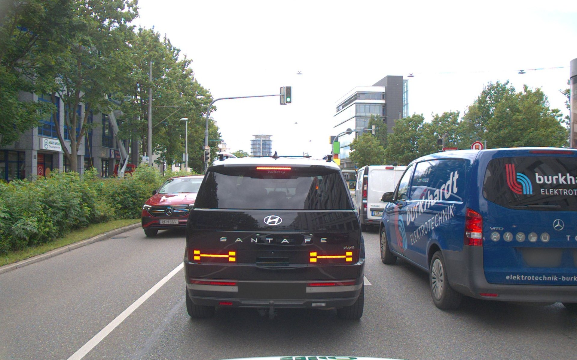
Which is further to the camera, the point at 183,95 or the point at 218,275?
the point at 183,95

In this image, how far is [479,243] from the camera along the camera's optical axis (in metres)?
5.06

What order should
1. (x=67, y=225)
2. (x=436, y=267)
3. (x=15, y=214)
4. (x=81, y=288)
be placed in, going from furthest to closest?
(x=67, y=225)
(x=15, y=214)
(x=81, y=288)
(x=436, y=267)

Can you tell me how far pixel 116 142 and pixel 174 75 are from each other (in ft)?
27.2

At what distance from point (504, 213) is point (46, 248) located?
9450 millimetres

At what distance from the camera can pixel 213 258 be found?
4450 mm

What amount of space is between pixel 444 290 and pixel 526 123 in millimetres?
42379

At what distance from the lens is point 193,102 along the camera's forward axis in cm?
4842

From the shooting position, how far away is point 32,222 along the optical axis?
10.1 meters

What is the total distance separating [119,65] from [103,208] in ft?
47.7

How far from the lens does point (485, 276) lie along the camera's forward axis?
495 centimetres

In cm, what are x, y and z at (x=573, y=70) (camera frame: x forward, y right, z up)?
(1371, 791, 289)

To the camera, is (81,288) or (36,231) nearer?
(81,288)

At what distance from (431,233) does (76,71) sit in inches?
924

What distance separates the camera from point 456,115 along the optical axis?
59.2 metres

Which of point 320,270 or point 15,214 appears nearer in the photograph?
point 320,270

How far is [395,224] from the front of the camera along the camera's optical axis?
8400mm

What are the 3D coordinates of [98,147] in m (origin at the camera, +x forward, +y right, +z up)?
(41.63, -16.68, 2.40)

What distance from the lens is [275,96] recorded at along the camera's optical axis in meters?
27.7

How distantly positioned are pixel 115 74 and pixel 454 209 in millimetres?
23962

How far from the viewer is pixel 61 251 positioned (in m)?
10.5

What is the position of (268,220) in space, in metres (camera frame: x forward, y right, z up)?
(4.22, -0.21, -0.36)

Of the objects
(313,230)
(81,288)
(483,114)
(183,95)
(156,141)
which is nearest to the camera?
(313,230)
